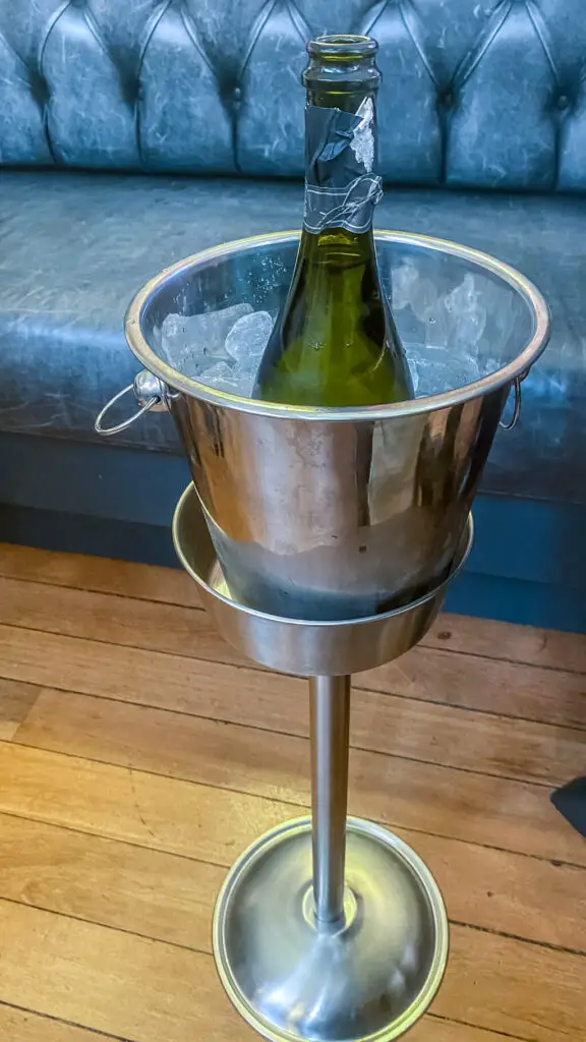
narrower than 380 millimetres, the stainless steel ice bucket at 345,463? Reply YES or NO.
YES
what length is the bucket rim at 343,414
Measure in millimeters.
~194 millimetres
